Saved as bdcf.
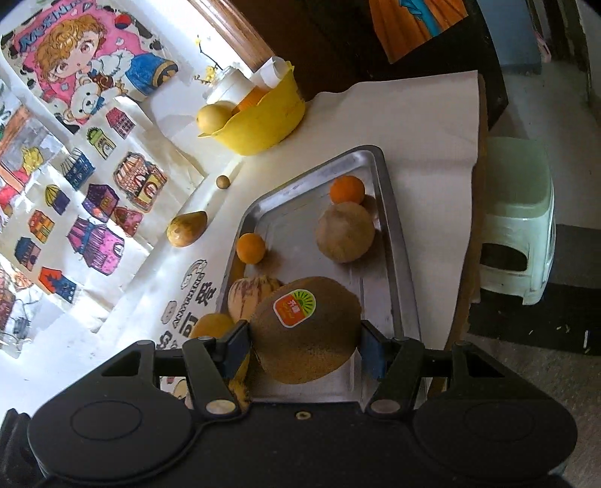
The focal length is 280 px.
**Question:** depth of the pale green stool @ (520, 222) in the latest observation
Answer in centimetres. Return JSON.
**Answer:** {"estimate_cm": 43.1}

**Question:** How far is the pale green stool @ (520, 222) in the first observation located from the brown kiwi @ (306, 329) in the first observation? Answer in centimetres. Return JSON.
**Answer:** {"estimate_cm": 53.9}

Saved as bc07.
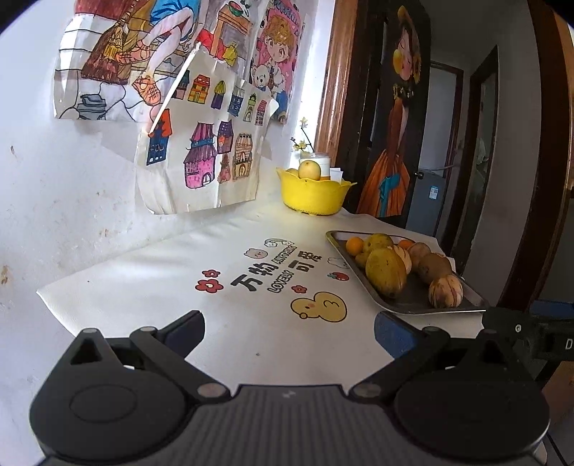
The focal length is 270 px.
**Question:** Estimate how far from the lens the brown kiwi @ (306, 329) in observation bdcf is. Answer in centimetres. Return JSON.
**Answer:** {"estimate_cm": 11.7}

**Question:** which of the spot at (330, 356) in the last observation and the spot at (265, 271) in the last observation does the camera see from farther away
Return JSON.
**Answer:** {"estimate": "spot at (265, 271) in the last observation"}

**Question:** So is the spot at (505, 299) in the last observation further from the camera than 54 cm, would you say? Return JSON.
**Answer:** {"estimate": true}

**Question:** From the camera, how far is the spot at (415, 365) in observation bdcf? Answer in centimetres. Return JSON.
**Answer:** {"estimate_cm": 7.2}

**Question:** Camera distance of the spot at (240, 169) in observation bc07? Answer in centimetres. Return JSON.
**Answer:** {"estimate_cm": 53.0}

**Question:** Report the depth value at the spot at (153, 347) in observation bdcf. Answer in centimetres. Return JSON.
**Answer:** {"estimate_cm": 7.9}

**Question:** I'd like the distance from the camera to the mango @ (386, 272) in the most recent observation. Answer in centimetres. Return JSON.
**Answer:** {"estimate_cm": 31.5}

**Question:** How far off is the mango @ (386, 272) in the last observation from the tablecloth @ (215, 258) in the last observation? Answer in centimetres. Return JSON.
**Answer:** {"estimate_cm": 22.4}

